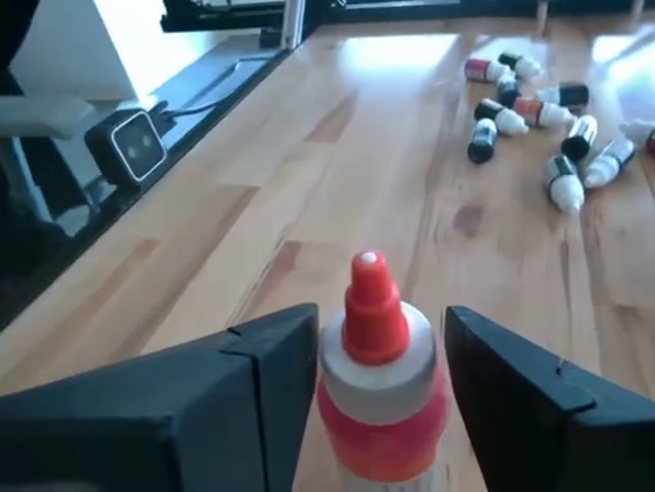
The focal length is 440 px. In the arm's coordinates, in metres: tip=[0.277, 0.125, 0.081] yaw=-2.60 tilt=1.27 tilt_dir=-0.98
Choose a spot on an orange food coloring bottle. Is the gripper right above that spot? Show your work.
Orange food coloring bottle: pixel (371, 376)
Going straight down, the gripper lands at: (387, 321)
Offset right in the picture ≈ -0.004 m
Offset up in the picture ≈ -0.016 m
Picture right, in the arm's axes = (cos(yaw), sin(yaw)) = (cos(-2.60), sin(-2.60)) = (-0.857, -0.516)
Picture up, in the arm's axes = (-sin(yaw), cos(yaw)) = (0.516, -0.857)
Move = offset right × picture right + offset up × picture up = -0.004 × (-0.857, -0.516) + (-0.016) × (0.516, -0.857) = (-0.005, 0.016) m
Goal = tip + move = (0.277, 0.125) + (-0.005, 0.016) = (0.272, 0.141) m
Distance to move = √((-0.005)² + 0.016²) = 0.017 m
Lined up (within 0.02 m)? 0.017 < 0.02, so yes
